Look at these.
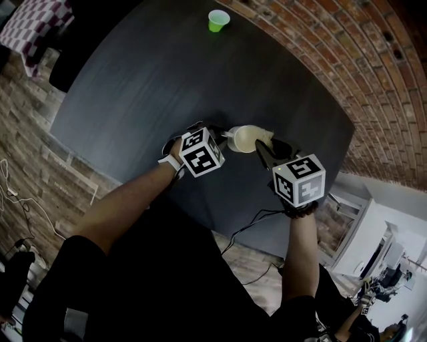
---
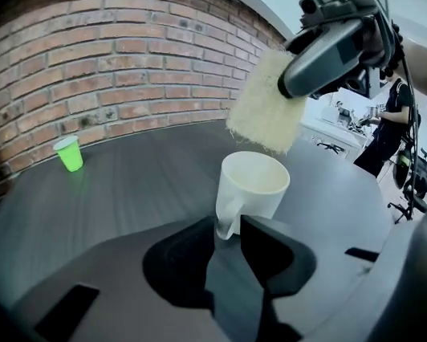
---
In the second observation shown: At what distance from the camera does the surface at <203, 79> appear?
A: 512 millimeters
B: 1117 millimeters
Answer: A
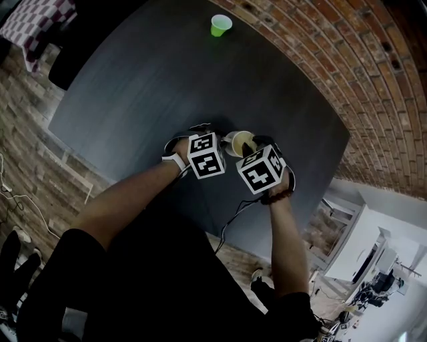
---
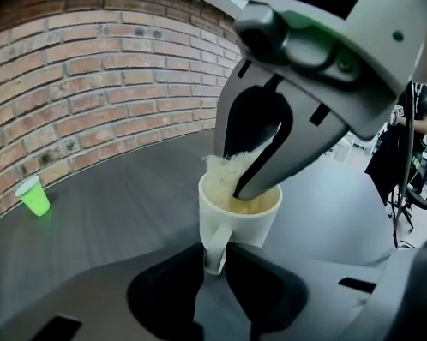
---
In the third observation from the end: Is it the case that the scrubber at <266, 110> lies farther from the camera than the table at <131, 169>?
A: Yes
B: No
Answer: B
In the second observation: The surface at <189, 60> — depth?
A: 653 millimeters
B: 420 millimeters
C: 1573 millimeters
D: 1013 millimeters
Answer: B
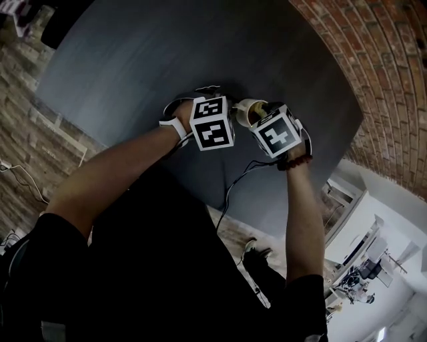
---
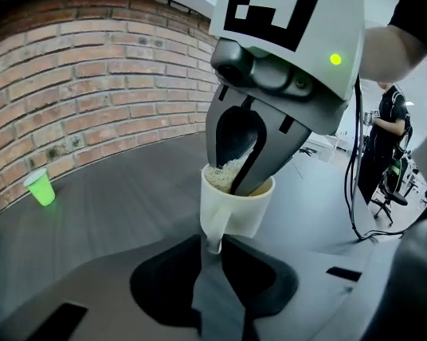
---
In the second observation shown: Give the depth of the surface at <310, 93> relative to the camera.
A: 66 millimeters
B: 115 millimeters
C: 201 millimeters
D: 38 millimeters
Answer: A
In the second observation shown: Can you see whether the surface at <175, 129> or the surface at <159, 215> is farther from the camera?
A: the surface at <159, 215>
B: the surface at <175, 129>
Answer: B
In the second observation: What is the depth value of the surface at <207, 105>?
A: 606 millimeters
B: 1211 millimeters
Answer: A
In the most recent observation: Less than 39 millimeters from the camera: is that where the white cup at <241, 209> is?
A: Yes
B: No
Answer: B
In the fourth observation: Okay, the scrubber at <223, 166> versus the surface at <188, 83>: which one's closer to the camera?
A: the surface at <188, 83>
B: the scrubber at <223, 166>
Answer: B
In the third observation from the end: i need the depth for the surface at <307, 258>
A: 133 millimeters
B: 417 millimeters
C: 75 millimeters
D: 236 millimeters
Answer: A
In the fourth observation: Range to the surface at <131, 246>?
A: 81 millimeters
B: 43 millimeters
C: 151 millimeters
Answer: C
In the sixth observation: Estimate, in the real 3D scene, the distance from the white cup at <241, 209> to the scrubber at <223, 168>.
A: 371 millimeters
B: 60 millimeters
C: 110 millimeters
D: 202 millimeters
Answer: B
